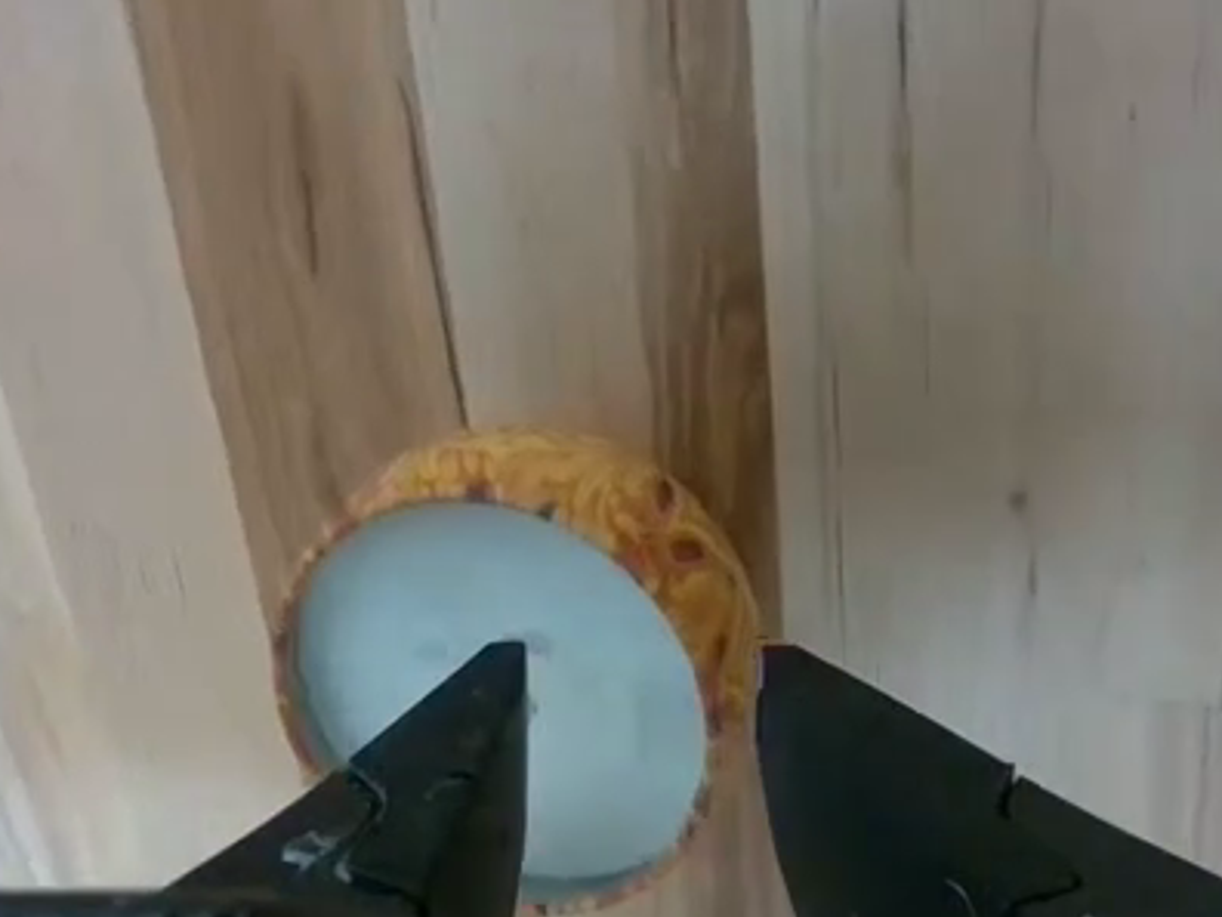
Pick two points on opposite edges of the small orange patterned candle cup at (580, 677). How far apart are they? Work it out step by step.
True size ≈ 5.1 cm
Edges: (333, 529), (717, 759)
Apparent size = √((717 - 333)² + (759 - 529)²) = 448 px
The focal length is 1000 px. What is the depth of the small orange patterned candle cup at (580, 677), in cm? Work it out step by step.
Distance = focal length × true size / apparent size = 1000 × 5.1 / 448 = 11.4 cm
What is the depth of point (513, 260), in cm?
13.9
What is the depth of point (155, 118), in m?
0.149
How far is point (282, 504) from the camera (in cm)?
16.6
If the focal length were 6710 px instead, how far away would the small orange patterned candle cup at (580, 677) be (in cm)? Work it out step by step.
Distance = focal length × true size / apparent size = 6710 × 5.1 / 448 = 76.4 cm
